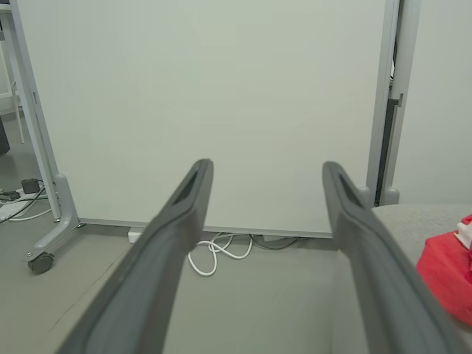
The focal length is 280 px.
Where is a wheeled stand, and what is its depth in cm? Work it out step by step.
Position in the image: (40, 260)
Edge pixels: (38, 273), (70, 192)
Apparent size = sqrt((70 - 38)^2 + (273 - 192)^2) = 87 px
Physical size ≈ 26.1 cm
Depth = focal length * physical size / apparent size = 280 * 26.1 / 87 = 84.0 cm
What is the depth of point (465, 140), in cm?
71.1
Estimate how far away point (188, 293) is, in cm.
75.2
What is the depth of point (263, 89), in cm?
73.2
